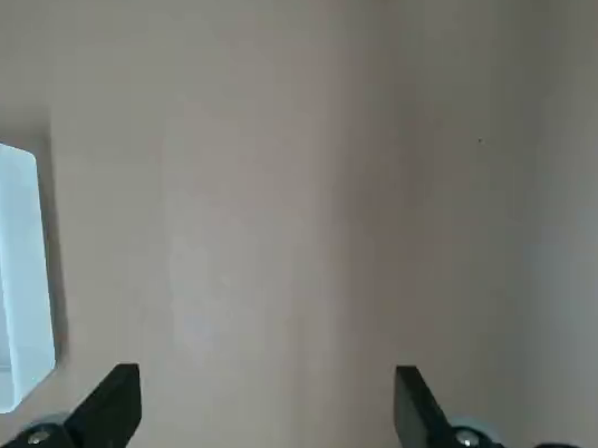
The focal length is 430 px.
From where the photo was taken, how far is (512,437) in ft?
2.024

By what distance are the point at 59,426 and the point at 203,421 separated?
1.848ft

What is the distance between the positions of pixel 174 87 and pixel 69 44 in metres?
0.149

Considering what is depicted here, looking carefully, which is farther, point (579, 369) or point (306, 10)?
point (579, 369)

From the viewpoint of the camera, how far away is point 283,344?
60.1 cm

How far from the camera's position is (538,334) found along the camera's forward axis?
608 mm

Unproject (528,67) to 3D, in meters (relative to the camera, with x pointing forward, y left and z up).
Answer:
(0.584, -0.307, 0.210)

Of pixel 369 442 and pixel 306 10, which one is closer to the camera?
pixel 306 10

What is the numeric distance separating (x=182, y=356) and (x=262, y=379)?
117 millimetres

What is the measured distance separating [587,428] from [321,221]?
48.8 cm

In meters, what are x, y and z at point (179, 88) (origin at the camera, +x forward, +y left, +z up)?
(0.575, 0.159, 0.180)

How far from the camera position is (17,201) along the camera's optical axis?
52.1cm

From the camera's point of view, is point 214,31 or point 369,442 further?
point 369,442

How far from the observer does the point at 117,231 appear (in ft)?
1.920

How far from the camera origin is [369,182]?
58.9 cm

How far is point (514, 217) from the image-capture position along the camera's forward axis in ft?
1.957

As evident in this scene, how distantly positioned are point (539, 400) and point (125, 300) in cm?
60.3

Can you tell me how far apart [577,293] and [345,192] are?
35.7 cm

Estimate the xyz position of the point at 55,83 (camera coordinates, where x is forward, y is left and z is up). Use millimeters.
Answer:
(570, 324, 188)

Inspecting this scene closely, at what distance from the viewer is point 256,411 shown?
23.87 inches

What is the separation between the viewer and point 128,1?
566 mm
